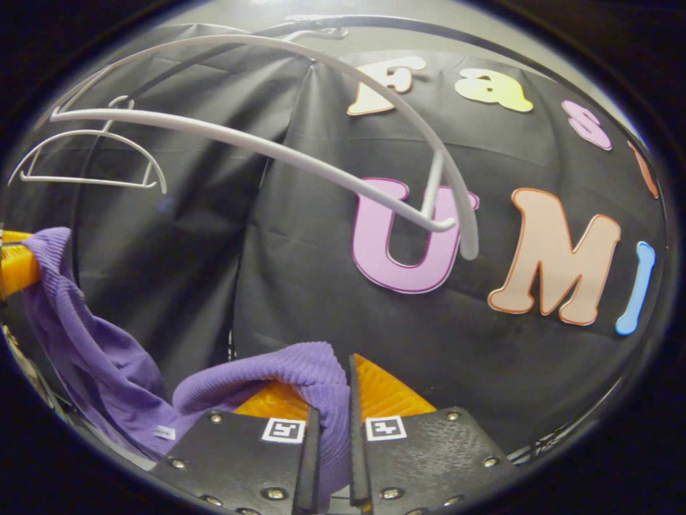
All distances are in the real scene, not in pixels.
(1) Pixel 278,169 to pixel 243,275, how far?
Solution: Around 403 mm, point to point.
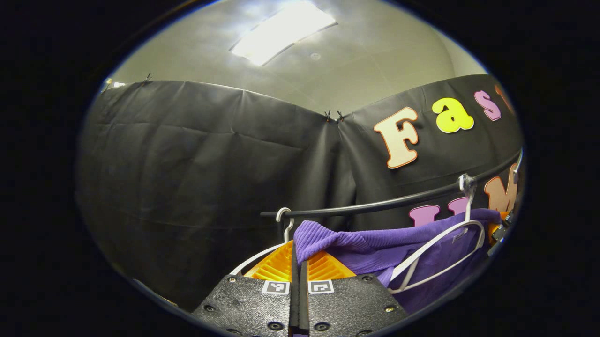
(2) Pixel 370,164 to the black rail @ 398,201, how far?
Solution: Around 607 mm, point to point.
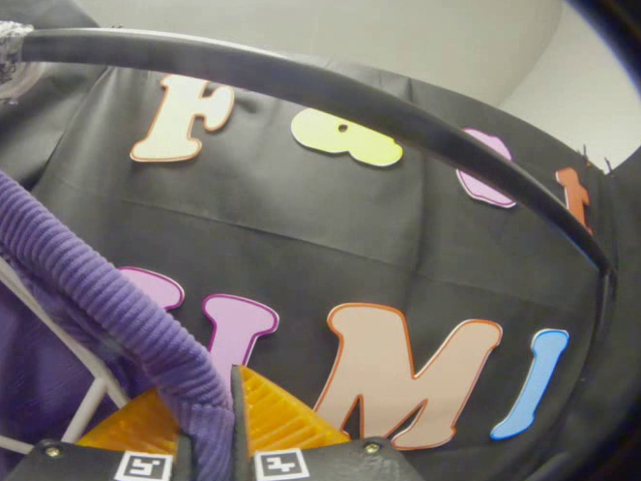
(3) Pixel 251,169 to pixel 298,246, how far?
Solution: Around 193 mm, point to point.
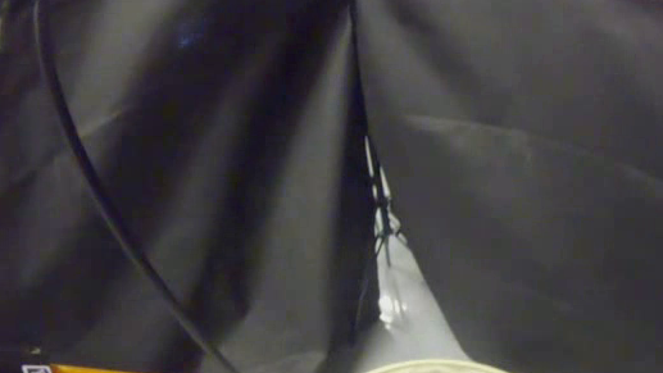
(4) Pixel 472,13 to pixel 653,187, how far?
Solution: Around 276 mm, point to point.
